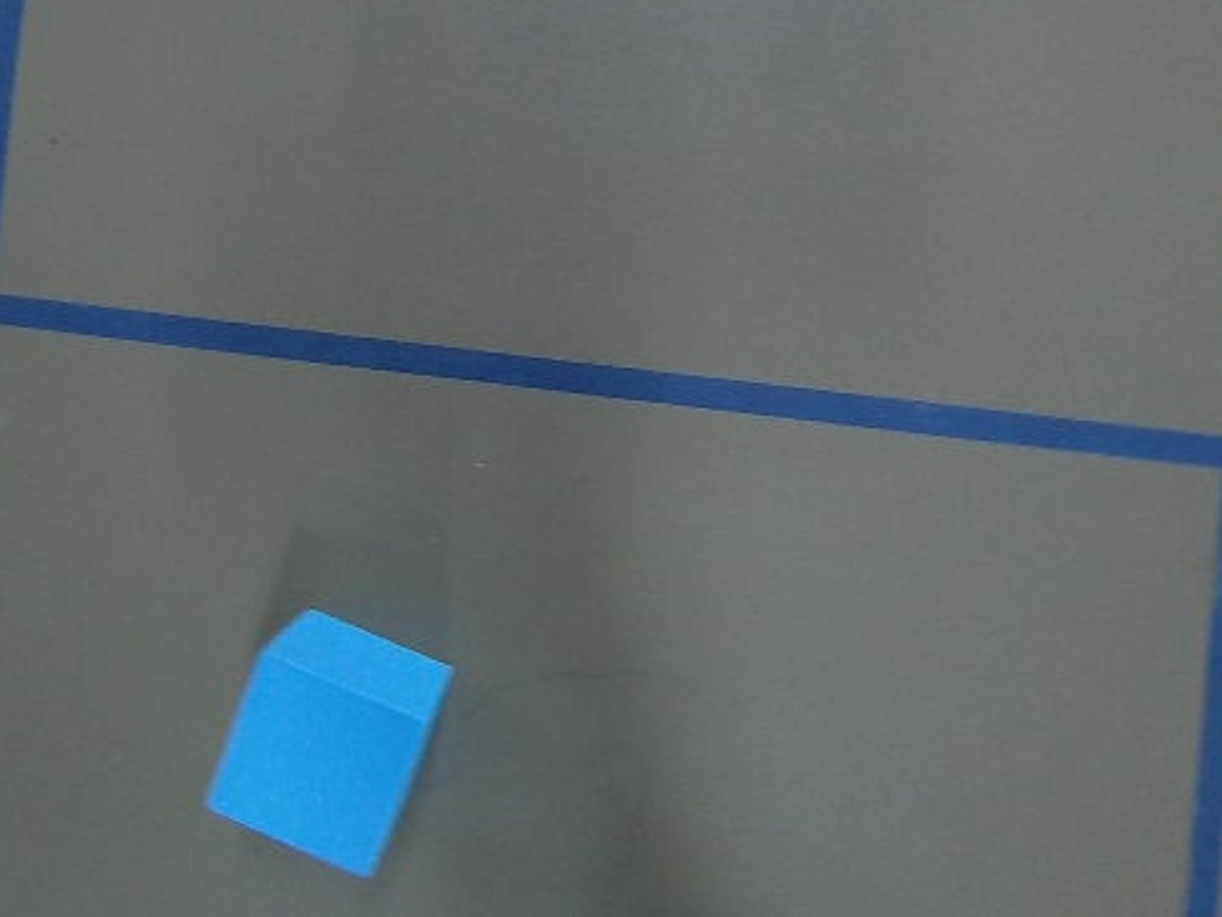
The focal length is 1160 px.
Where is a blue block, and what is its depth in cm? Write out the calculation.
Position in the image: (338, 704)
Endpoints: (285, 842), (371, 632)
Size in the image = sqrt((371 - 285)**2 + (842 - 632)**2) = 227 px
True size ~ 6.5 cm
Distance from the camera = focal length * true size / size in the image = 1160 * 6.5 / 227 = 33.2 cm
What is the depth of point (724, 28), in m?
0.364
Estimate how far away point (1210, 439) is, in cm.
35.1
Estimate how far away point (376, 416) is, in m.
0.373
